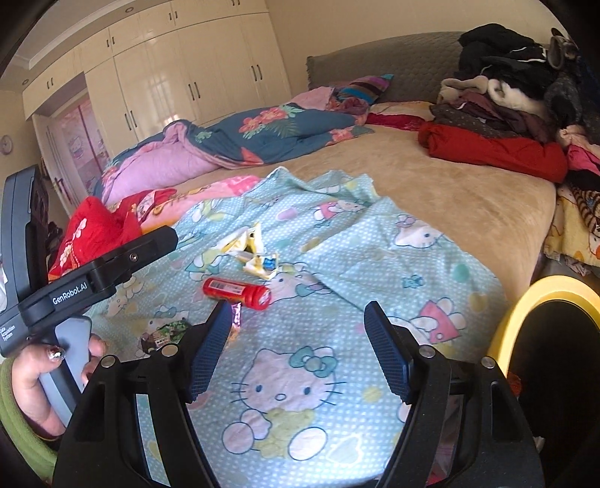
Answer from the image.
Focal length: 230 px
Question: Quick one: the tube @ (236, 292) or pixel (383, 117), which is farther out from the camera? Reply in plain English.
Answer: That would be pixel (383, 117).

Question: Along the viewing direction, how far away is pixel (304, 169) in millimeters? Reply in plain English.
Answer: 687 mm or so.

Question: How far into the scene is pixel (338, 113), counting from the camera in millimeters? Reply in plain English.
Answer: Depth: 931 mm.

Question: Which lies at a shorter distance from the camera: pixel (470, 205) or pixel (383, 282)? Reply in plain English.
Answer: Pixel (383, 282), it seems.

Question: What distance is pixel (122, 309) from the camera at in millimeters? Reply in plain English.
Answer: The camera is 313 mm from pixel (122, 309).

Question: At what distance from the camera does pixel (352, 325) appear in millimeters? Reply in plain English.
Answer: Somewhere near 221 mm.

